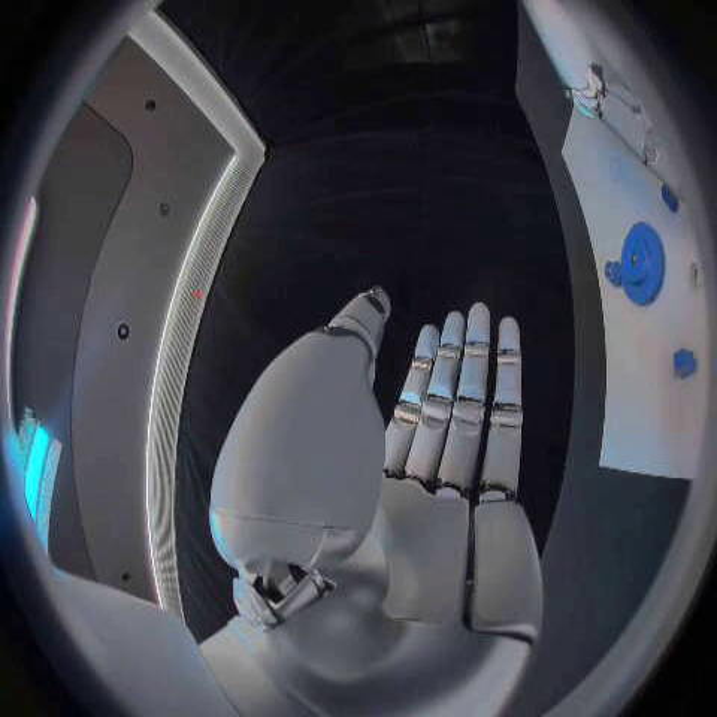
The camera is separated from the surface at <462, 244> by 0.558 m.
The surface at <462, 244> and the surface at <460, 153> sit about 0.450 m from each other.
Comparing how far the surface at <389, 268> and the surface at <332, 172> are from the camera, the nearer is the surface at <389, 268>.
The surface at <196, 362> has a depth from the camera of 0.849 m.
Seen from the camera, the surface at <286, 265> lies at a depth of 0.767 m.
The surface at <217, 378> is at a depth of 0.761 m.
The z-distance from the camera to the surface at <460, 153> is 0.647 m.
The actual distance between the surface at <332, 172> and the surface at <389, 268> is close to 0.606 m.
